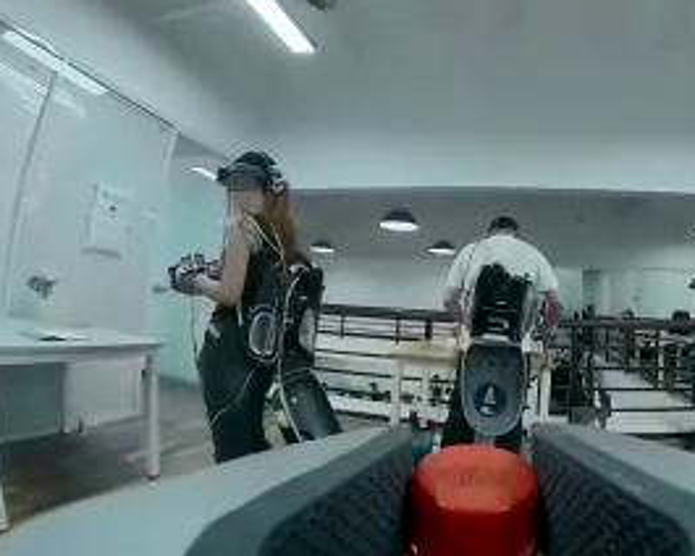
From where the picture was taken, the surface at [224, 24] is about 3.4 m away.
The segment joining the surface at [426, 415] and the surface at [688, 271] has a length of 3.9 m.
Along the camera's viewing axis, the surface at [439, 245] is 5.5 m out.
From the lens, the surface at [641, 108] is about 2.8 m away.
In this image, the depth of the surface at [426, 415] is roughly 3.2 m.
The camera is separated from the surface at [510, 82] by 3.3 m.
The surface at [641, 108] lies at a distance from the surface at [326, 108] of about 3.2 m.
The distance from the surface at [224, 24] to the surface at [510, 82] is 2.8 m.
